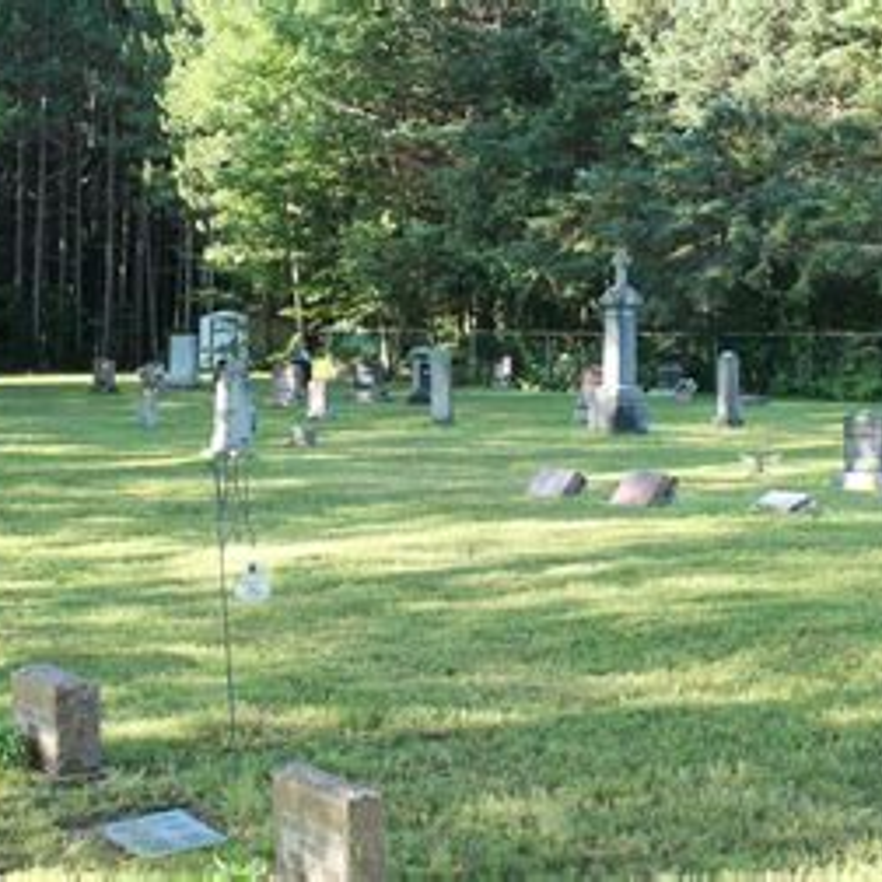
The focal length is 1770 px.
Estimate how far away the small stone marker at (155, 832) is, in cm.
534.4
